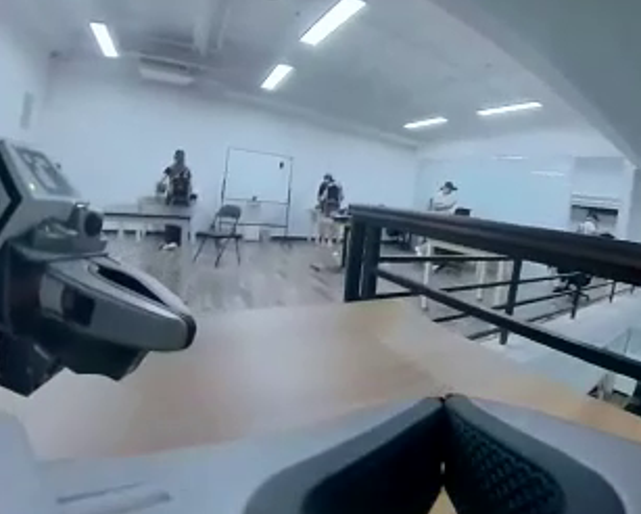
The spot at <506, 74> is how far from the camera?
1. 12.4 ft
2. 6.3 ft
1

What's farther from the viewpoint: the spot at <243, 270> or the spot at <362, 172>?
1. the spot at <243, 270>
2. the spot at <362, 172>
2

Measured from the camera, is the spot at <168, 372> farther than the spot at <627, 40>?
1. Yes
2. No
2

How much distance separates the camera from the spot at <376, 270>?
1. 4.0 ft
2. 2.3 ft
1

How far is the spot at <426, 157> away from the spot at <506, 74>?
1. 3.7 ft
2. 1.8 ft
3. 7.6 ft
3

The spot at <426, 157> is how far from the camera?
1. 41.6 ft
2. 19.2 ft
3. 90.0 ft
2

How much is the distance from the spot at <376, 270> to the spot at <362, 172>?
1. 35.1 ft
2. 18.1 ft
2

